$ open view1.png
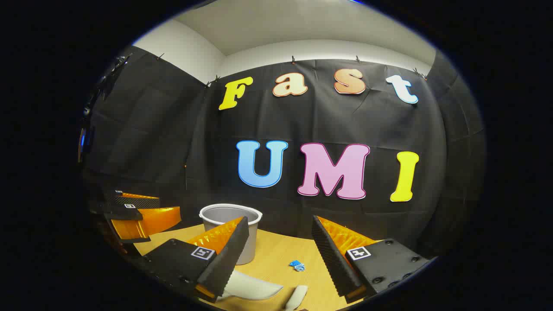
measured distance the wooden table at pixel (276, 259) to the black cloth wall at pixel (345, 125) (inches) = 31
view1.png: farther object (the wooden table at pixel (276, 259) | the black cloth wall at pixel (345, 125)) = black cloth wall
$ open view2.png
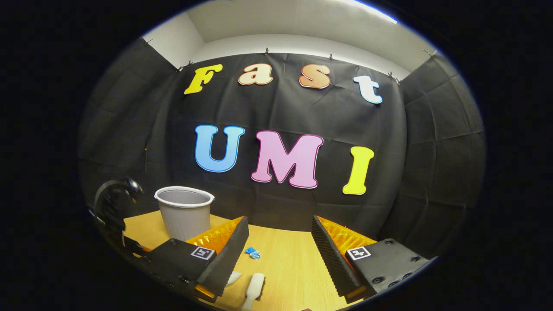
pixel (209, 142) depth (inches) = 29
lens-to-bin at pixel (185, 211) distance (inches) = 12
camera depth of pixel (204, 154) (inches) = 29
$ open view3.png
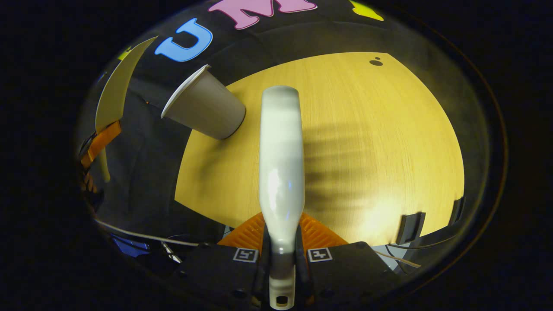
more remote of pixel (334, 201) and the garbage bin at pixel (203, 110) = garbage bin at pixel (203, 110)
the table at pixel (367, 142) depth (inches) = 10
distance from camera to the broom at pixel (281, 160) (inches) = 4
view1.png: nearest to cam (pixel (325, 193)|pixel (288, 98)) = pixel (325, 193)
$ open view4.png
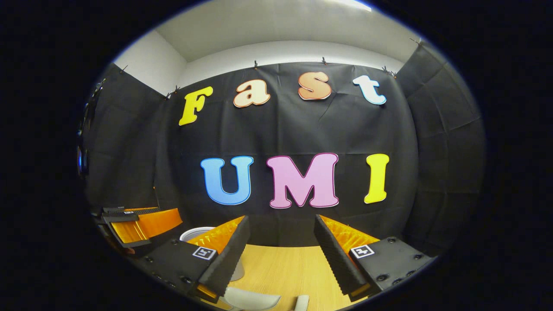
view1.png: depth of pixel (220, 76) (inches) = 44
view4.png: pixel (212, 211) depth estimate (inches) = 23
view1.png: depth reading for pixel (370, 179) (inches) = 22
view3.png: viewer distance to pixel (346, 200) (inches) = 9
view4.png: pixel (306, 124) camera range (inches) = 21
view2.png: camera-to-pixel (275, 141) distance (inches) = 28
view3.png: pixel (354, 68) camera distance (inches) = 13
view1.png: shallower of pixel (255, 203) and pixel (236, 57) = pixel (255, 203)
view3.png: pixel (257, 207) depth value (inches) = 13
